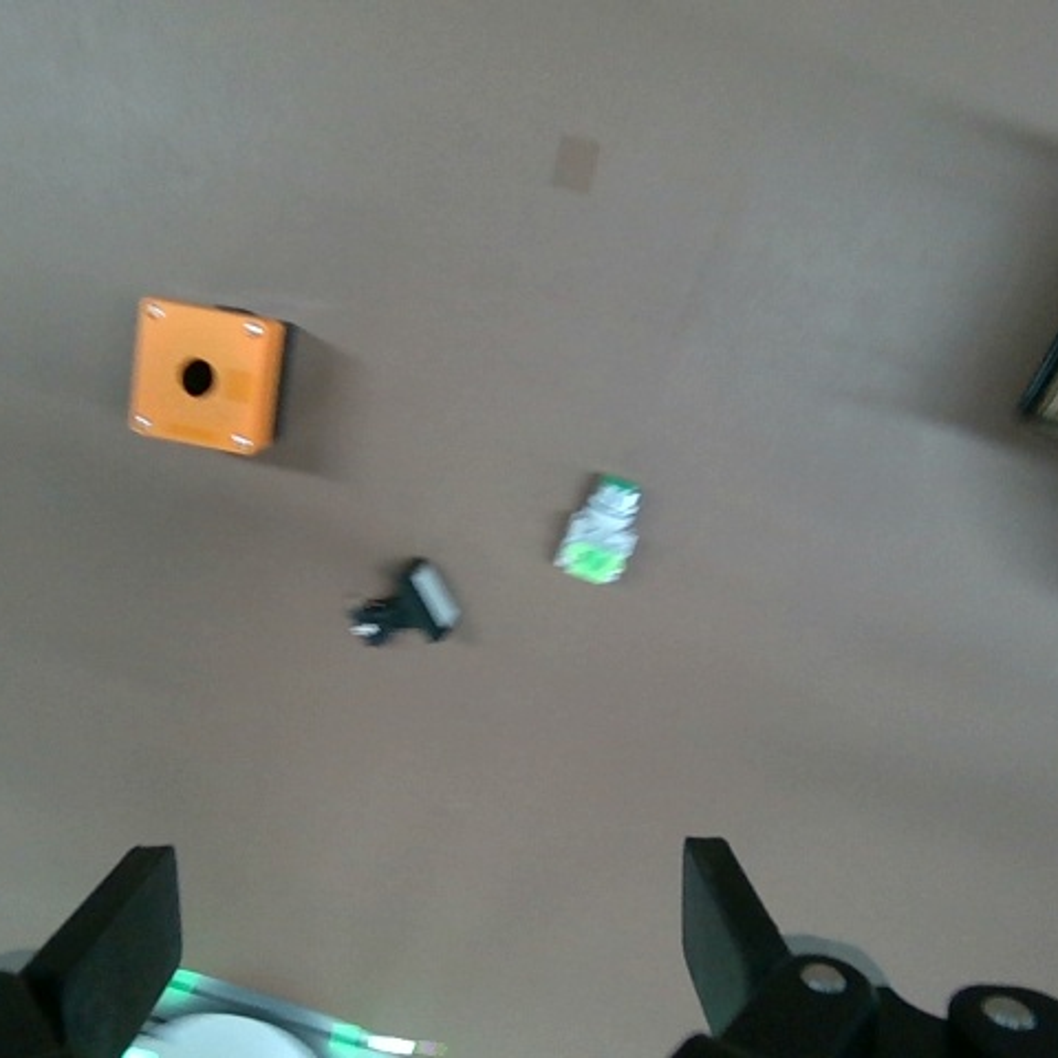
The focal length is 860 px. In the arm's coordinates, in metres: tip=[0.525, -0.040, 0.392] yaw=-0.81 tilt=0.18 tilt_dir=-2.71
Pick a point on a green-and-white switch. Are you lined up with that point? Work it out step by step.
Green-and-white switch: pixel (598, 532)
Spot straight below the gripper: (507, 478)
Error right in the image ≈ 0.057 m
Error up in the image ≈ -0.029 m
Image right, in the arm's axes = (cos(yaw), sin(yaw)) = (cos(-0.81), sin(-0.81)) = (0.689, -0.724)
Image up, in the arm's axes = (-sin(yaw), cos(yaw)) = (0.724, 0.689)
Move = error right * image right + error up * image up = 0.057 * (0.689, -0.724) + (-0.029) * (0.724, 0.689) = (0.018, -0.061) m
New position = tip + move = (0.525, -0.040) + (0.018, -0.061) = (0.543, -0.101) m
Distance to move = sqrt(0.018^2 + (-0.061)^2) = 0.064 m
Lined up (within 0.02 m)? 0.064 >= 0.02, so no
